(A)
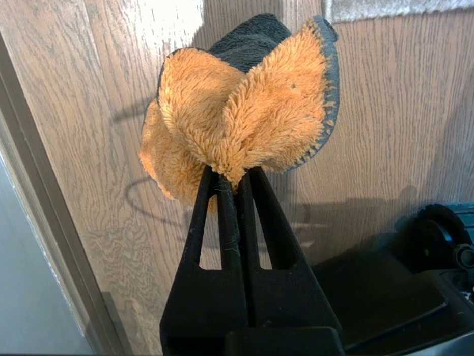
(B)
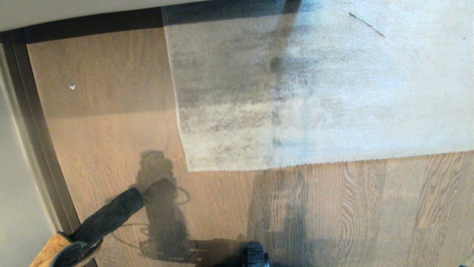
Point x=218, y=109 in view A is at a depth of 148 mm.
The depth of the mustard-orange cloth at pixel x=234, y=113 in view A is 135 mm.
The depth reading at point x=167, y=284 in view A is 609 mm.
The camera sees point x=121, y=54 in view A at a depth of 420 mm.
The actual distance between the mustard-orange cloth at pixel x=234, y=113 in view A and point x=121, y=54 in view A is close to 349 mm.
